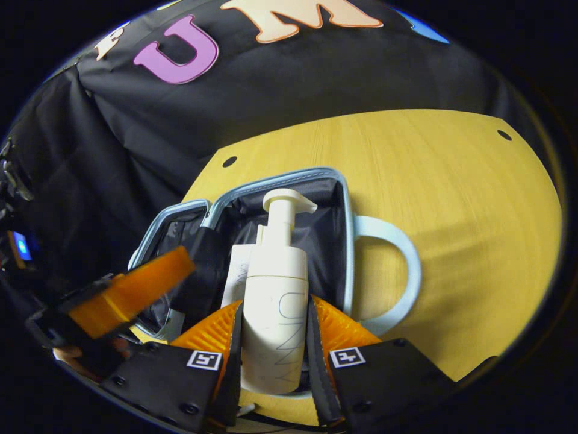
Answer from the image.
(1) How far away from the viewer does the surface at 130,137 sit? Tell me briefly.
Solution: The camera is 570 mm from the surface at 130,137.
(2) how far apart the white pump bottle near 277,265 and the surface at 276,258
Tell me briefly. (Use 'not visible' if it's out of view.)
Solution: Just about 6 mm.
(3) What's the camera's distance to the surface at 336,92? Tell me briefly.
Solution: 459 mm or so.
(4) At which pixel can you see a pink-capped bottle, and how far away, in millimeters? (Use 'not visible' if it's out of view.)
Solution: not visible
